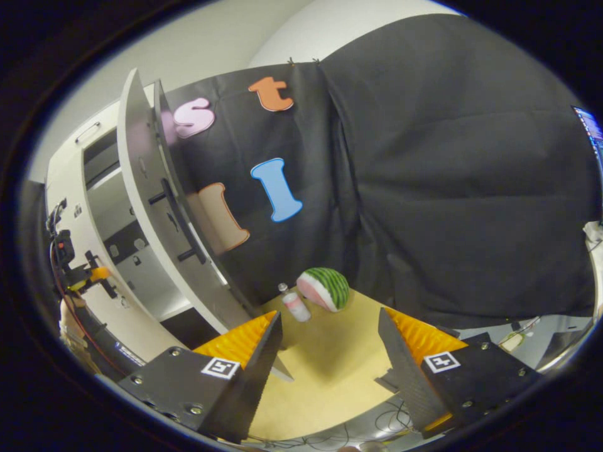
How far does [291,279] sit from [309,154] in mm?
731

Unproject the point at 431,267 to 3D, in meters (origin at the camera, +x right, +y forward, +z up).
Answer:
(0.643, 0.835, -0.233)

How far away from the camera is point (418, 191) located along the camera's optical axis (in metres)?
0.742

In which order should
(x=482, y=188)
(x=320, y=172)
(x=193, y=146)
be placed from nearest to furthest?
1. (x=482, y=188)
2. (x=193, y=146)
3. (x=320, y=172)

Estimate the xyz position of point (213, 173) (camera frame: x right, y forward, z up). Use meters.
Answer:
(-0.364, 0.746, 0.241)

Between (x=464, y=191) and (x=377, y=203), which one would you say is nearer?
(x=464, y=191)

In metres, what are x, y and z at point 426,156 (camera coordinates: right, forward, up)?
(0.470, 0.624, 0.310)

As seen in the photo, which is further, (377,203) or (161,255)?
(377,203)

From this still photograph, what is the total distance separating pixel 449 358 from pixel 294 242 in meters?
0.972

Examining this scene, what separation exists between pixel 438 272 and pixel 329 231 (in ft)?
2.051

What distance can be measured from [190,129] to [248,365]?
2.720ft

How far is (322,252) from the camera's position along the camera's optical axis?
3.581 feet

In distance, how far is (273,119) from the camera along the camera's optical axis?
769 millimetres

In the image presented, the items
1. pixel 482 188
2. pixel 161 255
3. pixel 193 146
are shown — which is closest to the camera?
pixel 161 255

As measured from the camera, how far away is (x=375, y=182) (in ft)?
2.996

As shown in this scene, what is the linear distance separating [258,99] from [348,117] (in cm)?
44.1

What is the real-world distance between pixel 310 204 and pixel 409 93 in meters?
0.725

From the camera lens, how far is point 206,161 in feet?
2.332

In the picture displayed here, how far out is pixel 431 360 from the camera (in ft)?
0.177

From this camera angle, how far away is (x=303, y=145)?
878 mm

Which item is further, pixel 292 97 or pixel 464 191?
pixel 292 97

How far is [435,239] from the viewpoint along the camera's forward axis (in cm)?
76.1

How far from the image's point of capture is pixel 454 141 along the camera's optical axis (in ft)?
1.608
